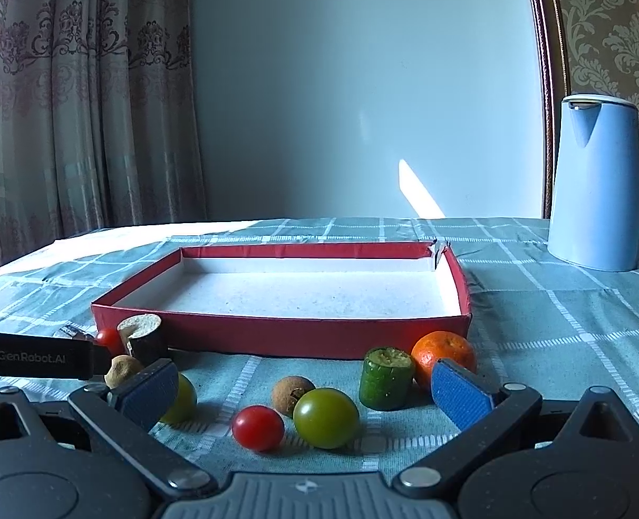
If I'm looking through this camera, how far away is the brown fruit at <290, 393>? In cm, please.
21.1 centimeters

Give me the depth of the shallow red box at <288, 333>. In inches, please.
10.6 inches

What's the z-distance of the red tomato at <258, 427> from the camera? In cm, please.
18.4 centimeters

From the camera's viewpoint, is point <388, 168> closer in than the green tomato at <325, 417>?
No

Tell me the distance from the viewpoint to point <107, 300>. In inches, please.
12.8 inches

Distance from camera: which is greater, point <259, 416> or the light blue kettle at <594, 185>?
The light blue kettle at <594, 185>

